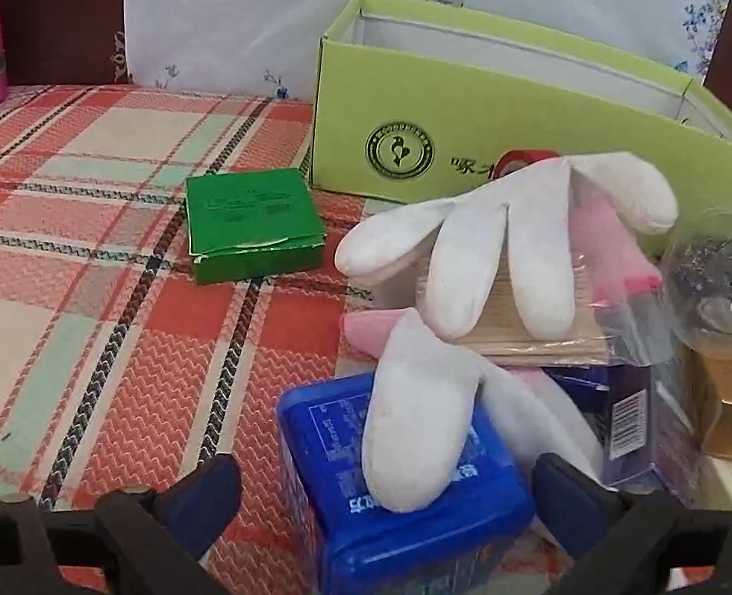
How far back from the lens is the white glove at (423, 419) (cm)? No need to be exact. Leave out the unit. 12
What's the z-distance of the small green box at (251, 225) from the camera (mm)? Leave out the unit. 250
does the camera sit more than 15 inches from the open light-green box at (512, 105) no
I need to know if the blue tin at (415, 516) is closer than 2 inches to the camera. no
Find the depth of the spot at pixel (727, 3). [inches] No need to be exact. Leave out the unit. 13
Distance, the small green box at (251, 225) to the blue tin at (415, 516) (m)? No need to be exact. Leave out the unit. 0.17
